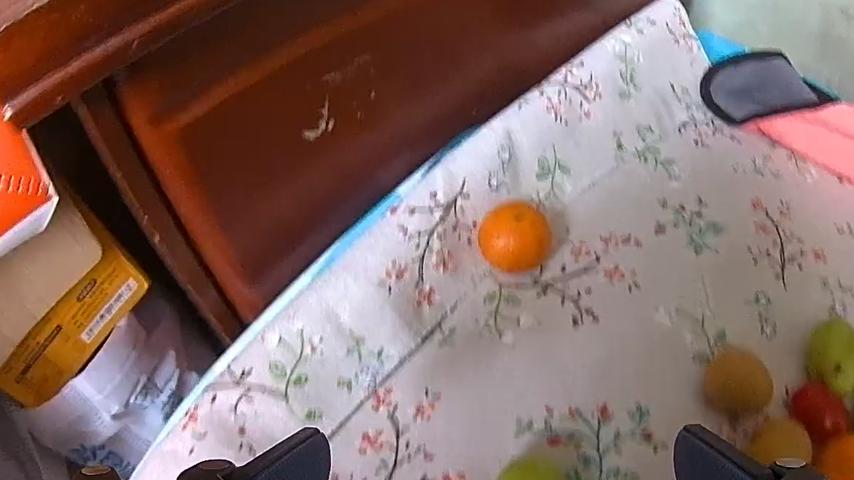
Check whether the orange @ (512,233) measures more than 8 cm from side to side.
=> no
How far does the wooden furniture @ (261,57) lie from the point of view of this shot? I need it in centimeters.
=> approximately 15.6 cm
Compare the depth of the yellowish fruit @ (735,384) and the orange @ (512,233). Which is farther?
=> the orange
